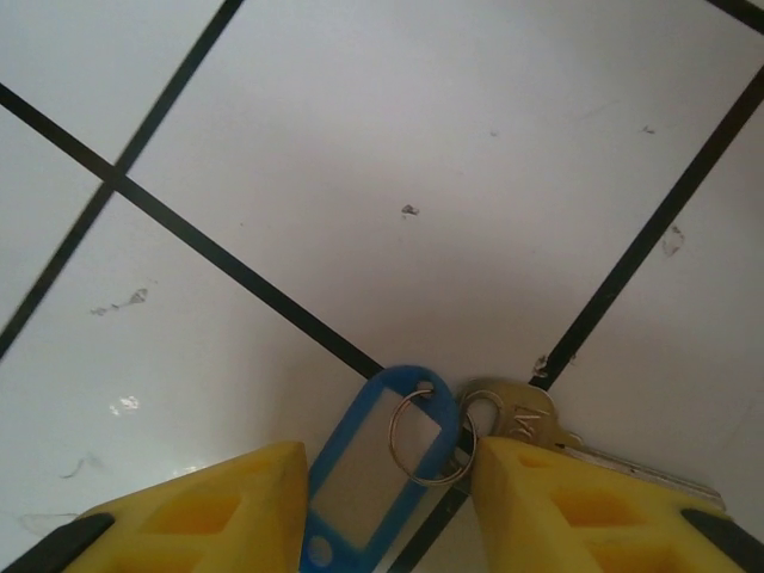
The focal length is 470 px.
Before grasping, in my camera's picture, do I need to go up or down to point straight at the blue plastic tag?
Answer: down
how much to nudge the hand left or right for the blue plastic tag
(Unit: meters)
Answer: left: 0.013
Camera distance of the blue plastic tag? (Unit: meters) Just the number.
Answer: 0.098
